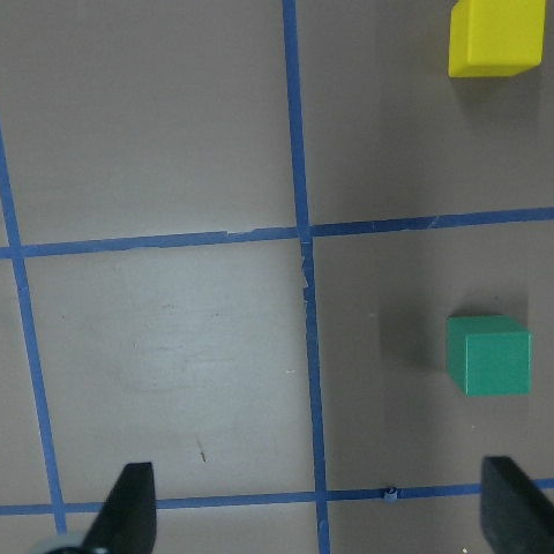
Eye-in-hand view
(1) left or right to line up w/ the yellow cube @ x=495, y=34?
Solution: right
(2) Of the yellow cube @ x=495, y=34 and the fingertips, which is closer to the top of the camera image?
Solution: the yellow cube @ x=495, y=34
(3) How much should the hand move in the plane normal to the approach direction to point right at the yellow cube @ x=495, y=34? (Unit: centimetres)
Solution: 13.5 centimeters to the right, 19.7 centimeters up
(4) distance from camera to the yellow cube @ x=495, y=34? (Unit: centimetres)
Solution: 35.5 centimeters
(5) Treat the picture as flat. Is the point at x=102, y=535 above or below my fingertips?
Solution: below
